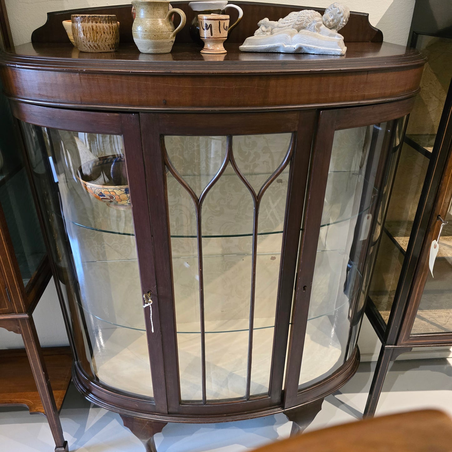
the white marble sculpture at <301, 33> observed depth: 1.400 meters
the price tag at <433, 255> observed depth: 1.654 meters
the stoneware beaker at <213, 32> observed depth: 1.383 meters
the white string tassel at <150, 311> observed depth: 1.522 meters
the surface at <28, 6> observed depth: 1.643 meters
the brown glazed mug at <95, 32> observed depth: 1.385 meters
